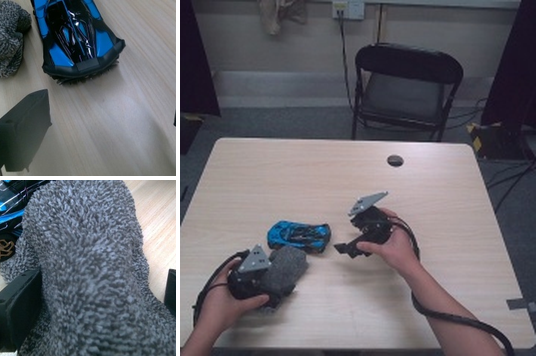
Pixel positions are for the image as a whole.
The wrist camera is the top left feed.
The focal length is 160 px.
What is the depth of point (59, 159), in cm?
12.3
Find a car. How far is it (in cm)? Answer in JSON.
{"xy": [78, 33], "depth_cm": 14.0}
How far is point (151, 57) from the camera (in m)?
0.16
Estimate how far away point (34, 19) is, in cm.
20.1
